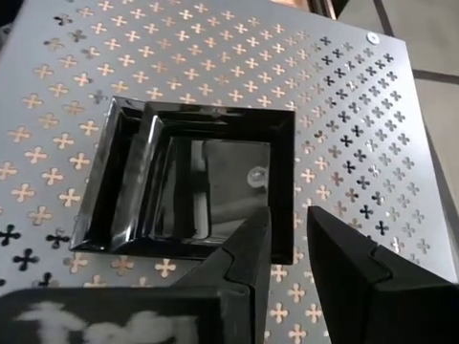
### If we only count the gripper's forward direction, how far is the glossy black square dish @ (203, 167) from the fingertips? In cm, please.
3.5

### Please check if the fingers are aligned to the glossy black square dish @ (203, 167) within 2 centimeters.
No.

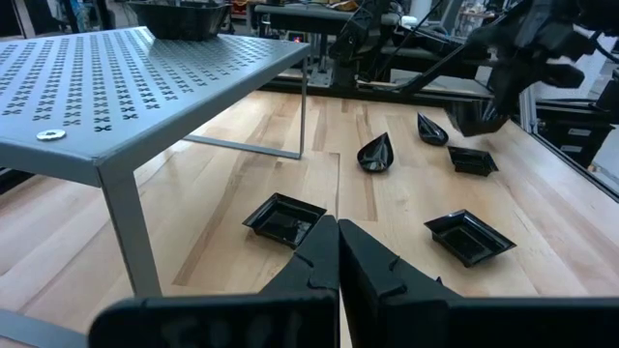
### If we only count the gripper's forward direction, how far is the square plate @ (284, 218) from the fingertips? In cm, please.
19.6

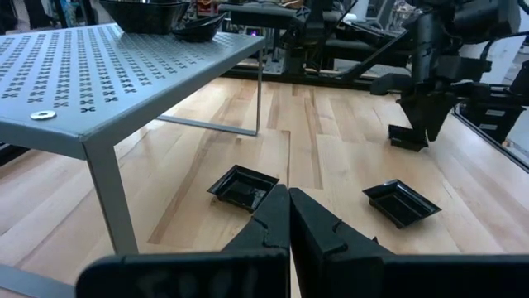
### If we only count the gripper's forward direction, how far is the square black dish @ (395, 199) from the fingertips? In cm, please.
18.8

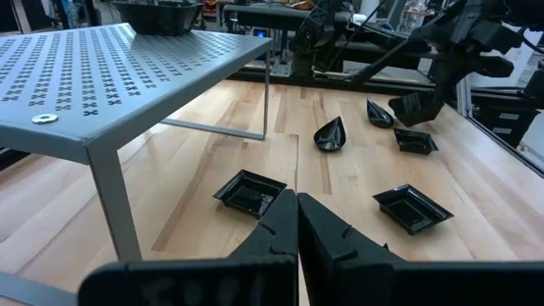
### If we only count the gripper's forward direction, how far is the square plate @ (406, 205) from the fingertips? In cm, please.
18.8

